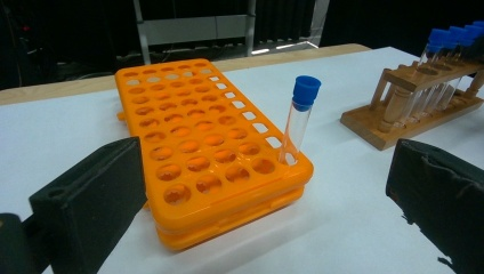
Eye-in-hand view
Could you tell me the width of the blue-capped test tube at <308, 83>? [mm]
14 millimeters.
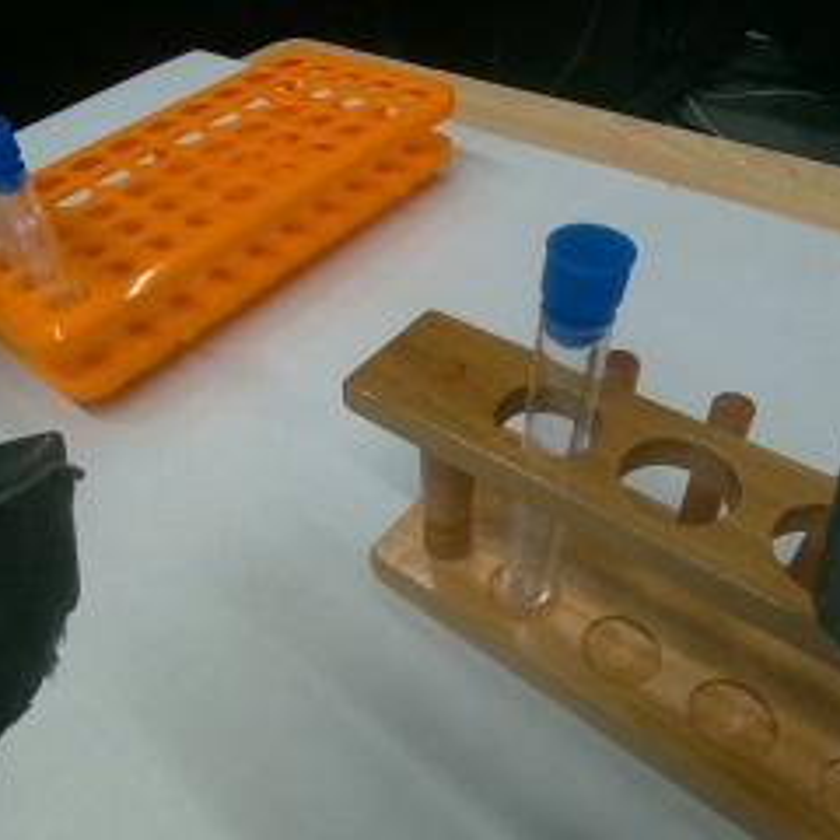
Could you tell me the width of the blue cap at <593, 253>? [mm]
14 millimeters.
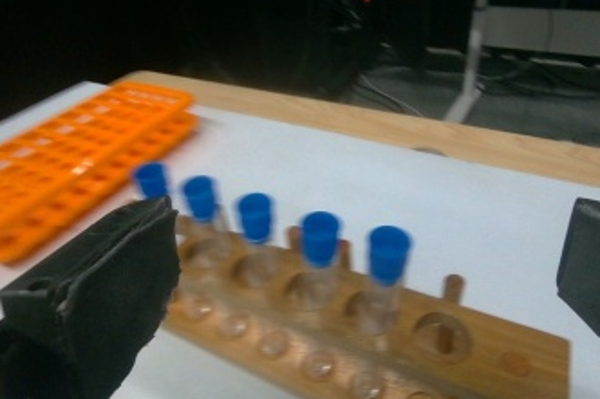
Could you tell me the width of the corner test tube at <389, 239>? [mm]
13 millimeters.
